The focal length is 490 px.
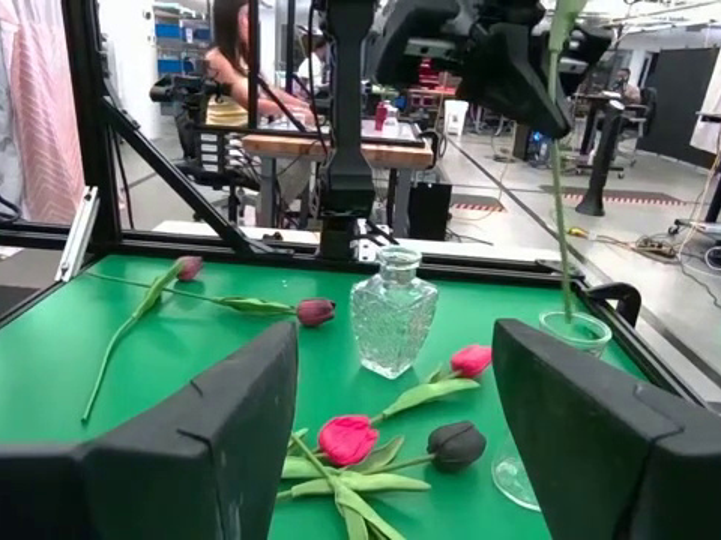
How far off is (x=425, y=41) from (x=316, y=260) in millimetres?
454

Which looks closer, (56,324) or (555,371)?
(555,371)

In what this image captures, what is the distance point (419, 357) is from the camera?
54.0 cm

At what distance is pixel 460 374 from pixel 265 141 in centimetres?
163.5

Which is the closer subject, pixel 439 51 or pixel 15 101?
pixel 439 51

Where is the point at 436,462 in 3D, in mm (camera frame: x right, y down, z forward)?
(59, 150, 382)

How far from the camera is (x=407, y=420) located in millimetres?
439

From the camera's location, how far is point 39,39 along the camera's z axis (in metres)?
2.752

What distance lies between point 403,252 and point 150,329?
0.988ft

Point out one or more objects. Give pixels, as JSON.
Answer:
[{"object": "slim vase", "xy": [570, 333]}]

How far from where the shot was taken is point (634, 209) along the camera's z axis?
4.495 meters

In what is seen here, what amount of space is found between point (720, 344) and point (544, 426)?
2.823 meters

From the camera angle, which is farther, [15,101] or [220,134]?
[15,101]

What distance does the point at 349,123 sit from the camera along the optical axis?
0.675 m

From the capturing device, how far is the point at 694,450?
56 millimetres

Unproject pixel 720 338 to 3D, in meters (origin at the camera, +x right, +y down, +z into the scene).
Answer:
(1.733, 0.329, 2.388)

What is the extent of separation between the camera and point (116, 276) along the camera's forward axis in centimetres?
66.5

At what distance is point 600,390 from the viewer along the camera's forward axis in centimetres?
7.2
